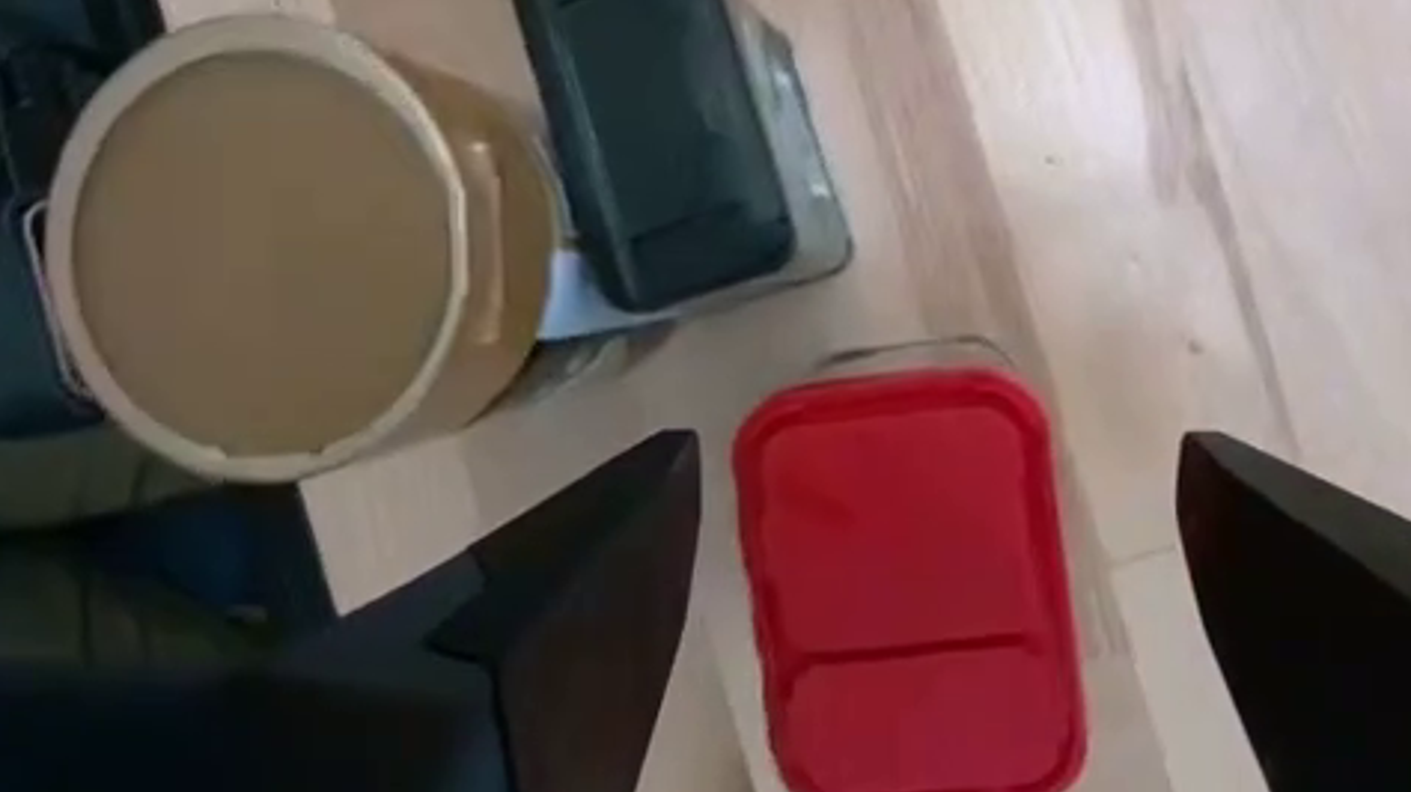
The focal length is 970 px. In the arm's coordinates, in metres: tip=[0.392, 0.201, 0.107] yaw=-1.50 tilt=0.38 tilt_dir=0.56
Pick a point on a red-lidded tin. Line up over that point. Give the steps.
Red-lidded tin: pixel (897, 516)
Where the gripper would land: (962, 424)
Offset right in the picture ~ -0.009 m
Offset up in the picture ~ -0.014 m
Picture right, in the arm's axes = (cos(yaw), sin(yaw)) = (cos(-1.50), sin(-1.50)) = (0.071, -0.997)
Picture up, in the arm's axes = (-sin(yaw), cos(yaw)) = (0.997, 0.071)
Move = offset right * picture right + offset up * picture up = -0.009 * (0.071, -0.997) + (-0.014) * (0.997, 0.071) = (-0.015, 0.008) m
Goal = tip + move = (0.392, 0.201) + (-0.015, 0.008) = (0.377, 0.209) m
Length of the move = sqrt((-0.015)**2 + 0.008**2) = 0.017 m
Lined up already (within 0.02 m)? 0.017 < 0.02, so yes
